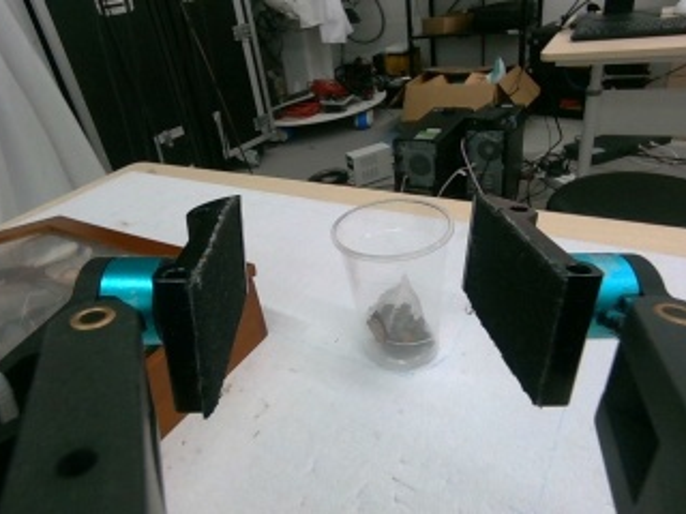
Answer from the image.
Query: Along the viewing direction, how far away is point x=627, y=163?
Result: 207.5cm from the camera.
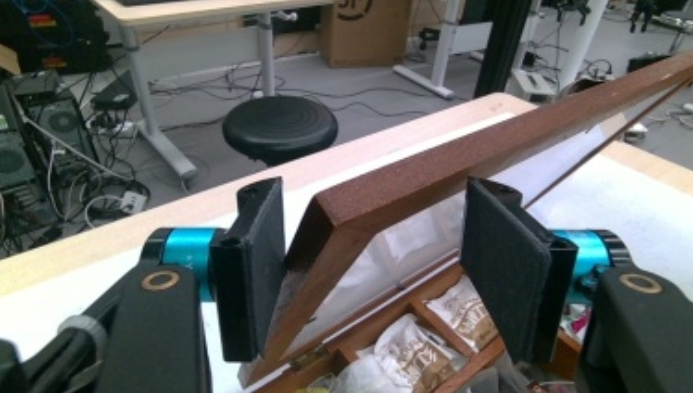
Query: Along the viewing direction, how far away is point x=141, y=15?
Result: 113.8cm from the camera.
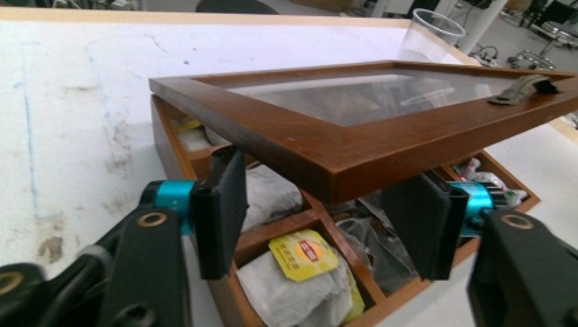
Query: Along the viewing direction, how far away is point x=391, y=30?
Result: 59.1cm from the camera.
